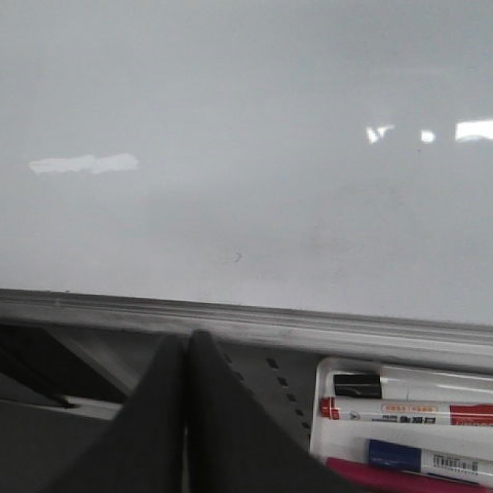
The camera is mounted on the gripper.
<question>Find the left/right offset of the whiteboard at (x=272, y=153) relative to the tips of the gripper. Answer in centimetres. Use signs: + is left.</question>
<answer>-4</answer>
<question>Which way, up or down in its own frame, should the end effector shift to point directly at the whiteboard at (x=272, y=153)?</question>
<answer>up</answer>
